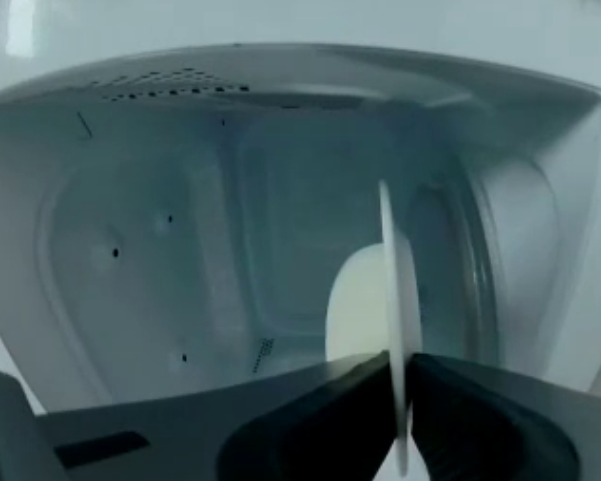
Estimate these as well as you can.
is the surface at column 284, row 303 nearer to camera compared to the surface at column 596, row 297
A) Yes B) No
B
is the surface at column 548, row 194 nearer to camera compared to the surface at column 520, row 335
A) Yes B) No
A
is the surface at column 257, row 398 nearer to camera compared to the surface at column 305, row 219
A) No B) Yes
B
